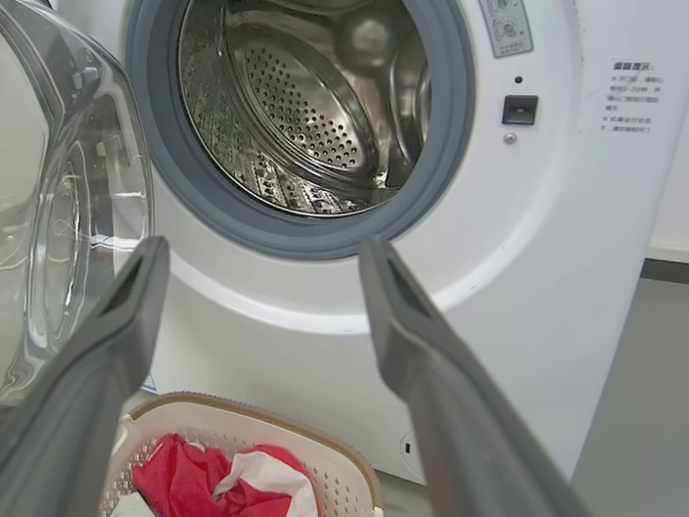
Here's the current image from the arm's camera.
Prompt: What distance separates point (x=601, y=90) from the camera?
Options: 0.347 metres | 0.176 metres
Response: 0.347 metres

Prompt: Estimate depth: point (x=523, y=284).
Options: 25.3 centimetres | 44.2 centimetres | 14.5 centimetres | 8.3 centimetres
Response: 44.2 centimetres

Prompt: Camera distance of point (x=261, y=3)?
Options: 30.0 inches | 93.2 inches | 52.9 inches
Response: 30.0 inches

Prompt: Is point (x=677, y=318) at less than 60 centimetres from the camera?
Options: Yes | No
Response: No

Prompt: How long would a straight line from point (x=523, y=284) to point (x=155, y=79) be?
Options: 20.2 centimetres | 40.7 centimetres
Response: 40.7 centimetres

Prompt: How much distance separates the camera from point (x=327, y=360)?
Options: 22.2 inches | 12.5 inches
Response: 22.2 inches

